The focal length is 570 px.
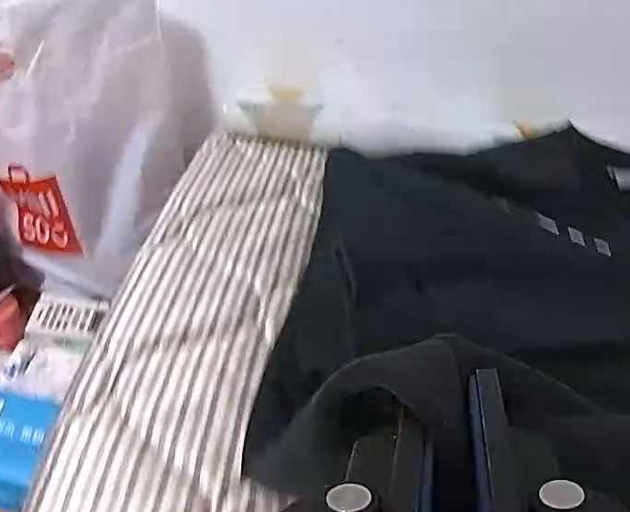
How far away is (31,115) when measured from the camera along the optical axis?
0.447m

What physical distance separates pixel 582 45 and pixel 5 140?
56.4 centimetres

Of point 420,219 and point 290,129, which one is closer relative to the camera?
point 420,219

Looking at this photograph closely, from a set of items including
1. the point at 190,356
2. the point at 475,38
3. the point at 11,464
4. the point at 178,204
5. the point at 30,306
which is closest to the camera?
the point at 190,356

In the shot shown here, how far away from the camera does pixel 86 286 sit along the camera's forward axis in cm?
56.4

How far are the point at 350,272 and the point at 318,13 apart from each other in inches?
11.31

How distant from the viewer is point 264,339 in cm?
35.0

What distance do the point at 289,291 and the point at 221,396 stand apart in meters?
0.100

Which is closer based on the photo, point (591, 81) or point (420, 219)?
point (420, 219)

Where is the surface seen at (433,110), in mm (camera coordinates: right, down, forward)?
(115, -145, 544)

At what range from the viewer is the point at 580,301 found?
0.356 m

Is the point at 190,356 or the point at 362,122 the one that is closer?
the point at 190,356

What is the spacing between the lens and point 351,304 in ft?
1.122

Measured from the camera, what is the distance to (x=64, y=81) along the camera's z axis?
448 millimetres

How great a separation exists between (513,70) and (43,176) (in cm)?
46.4

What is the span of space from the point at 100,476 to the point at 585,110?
542 mm

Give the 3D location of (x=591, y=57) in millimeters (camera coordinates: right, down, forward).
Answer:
(271, -202, 495)

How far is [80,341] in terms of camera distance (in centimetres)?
52.3

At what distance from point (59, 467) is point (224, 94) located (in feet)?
1.371

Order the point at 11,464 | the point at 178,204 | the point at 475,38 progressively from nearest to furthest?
the point at 11,464, the point at 178,204, the point at 475,38

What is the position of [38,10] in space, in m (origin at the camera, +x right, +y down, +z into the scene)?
(-0.246, -0.198, 0.408)

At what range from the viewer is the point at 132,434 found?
287 mm

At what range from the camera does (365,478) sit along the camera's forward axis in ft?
0.292
